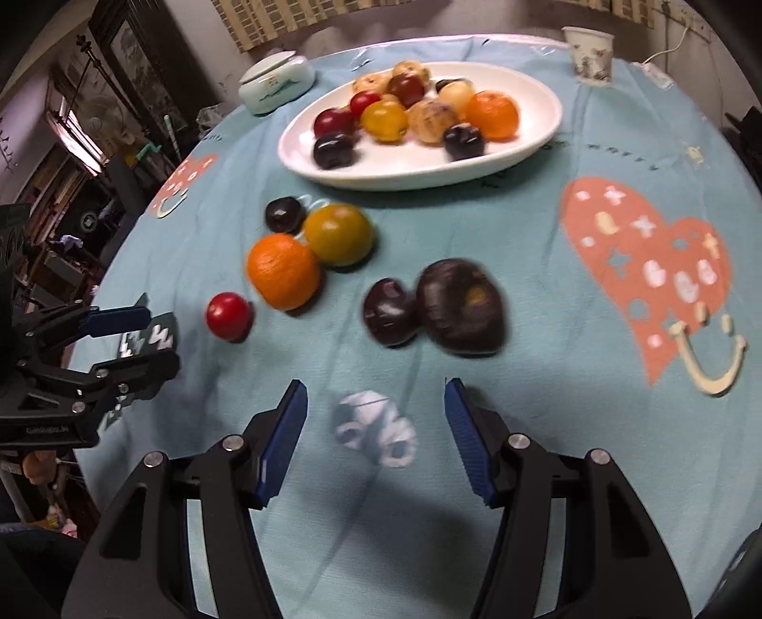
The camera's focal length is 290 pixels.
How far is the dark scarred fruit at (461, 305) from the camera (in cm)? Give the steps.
Real size: about 4.2 cm
Edges: (461, 259), (461, 354)
Apparent size = 354 - 259 = 95 px
Depth = focal length * real size / apparent size = 290 * 4.2 / 95 = 12.8 cm
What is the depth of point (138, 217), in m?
1.418
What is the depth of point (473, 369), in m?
0.132
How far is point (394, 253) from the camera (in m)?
0.172
